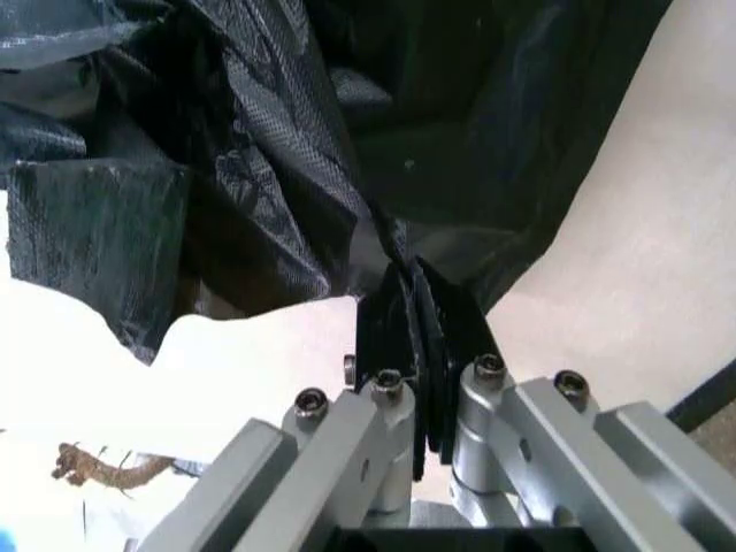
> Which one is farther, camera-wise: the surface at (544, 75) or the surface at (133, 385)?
surface at (133, 385)
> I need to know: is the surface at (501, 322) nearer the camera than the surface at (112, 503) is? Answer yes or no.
Yes
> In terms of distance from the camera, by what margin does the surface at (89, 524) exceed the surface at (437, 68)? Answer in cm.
73.5
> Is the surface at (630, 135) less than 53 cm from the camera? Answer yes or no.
Yes
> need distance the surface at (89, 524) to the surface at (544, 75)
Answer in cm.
120.4
